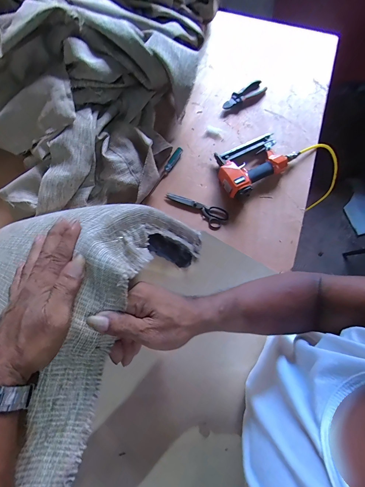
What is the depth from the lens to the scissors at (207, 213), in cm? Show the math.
Edge pixels: (168, 193), (220, 227)
True size across the view ~ 18.3 cm
Size in the image = sqrt((220 - 168)**2 + (227 - 193)**2) = 62 px
Focal length ~ 240 px
Distance from the camera = focal length * true size / size in the image = 240 * 18.3 / 62 = 70.8 cm
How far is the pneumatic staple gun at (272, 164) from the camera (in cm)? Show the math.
Edge pixels: (220, 183), (300, 152)
True size across the view ~ 25.8 cm
Size in the image = sqrt((300 - 220)**2 + (183 - 152)**2) = 86 px
Distance from the camera = focal length * true size / size in the image = 240 * 25.8 / 86 = 72.0 cm
